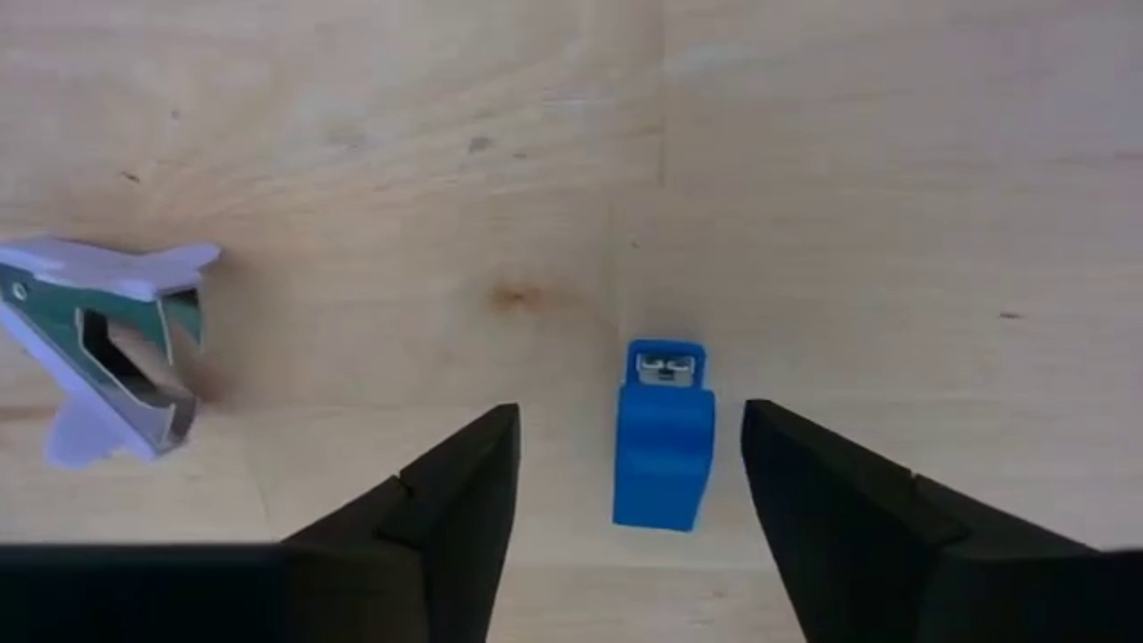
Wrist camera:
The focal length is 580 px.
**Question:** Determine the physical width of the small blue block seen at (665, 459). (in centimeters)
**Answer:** roughly 1.7 centimetres

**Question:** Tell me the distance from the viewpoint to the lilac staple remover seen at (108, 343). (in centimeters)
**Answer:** roughly 12.6 centimetres

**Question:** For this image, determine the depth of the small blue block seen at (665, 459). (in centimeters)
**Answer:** roughly 10.4 centimetres

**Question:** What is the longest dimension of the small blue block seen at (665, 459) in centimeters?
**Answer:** roughly 3.7 centimetres

